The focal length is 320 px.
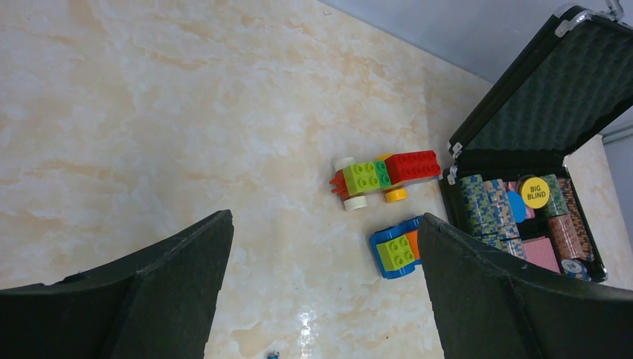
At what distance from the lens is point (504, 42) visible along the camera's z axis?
561 mm

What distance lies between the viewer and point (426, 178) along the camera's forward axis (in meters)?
0.38

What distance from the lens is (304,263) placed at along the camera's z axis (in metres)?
0.35

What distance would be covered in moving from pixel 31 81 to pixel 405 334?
0.46 metres

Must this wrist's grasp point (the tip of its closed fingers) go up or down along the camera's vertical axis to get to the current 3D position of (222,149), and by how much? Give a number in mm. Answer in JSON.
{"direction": "up", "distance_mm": 52}

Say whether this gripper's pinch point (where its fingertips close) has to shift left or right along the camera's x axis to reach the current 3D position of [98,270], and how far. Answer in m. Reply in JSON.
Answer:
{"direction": "left", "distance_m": 0.056}

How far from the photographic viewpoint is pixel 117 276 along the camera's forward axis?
0.07m

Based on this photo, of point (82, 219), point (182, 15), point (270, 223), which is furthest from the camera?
point (182, 15)

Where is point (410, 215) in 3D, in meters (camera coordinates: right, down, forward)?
(0.119, 0.049, 0.435)

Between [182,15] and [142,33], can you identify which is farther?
[182,15]

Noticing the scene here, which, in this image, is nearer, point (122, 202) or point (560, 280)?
point (560, 280)

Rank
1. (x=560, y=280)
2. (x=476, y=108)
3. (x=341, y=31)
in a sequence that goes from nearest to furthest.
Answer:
(x=560, y=280)
(x=476, y=108)
(x=341, y=31)

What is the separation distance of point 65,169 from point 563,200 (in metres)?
0.67

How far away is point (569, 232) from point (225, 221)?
1.910 ft

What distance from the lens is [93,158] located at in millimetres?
293

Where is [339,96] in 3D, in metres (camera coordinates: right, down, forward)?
(0.024, -0.114, 0.444)

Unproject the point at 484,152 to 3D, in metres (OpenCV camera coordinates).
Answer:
(0.241, -0.041, 0.476)

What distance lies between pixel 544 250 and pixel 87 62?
0.65 m

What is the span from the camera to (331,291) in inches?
13.98

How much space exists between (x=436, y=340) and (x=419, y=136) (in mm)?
280

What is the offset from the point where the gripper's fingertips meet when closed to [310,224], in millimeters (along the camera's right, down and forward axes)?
(-13, 31, 218)

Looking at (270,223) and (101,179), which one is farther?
(270,223)

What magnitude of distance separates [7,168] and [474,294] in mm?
352

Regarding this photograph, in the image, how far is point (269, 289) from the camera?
327mm

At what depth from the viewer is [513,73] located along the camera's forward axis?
0.36m

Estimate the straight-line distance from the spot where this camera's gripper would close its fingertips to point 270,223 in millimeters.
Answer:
208

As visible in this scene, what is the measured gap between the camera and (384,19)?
1.732ft
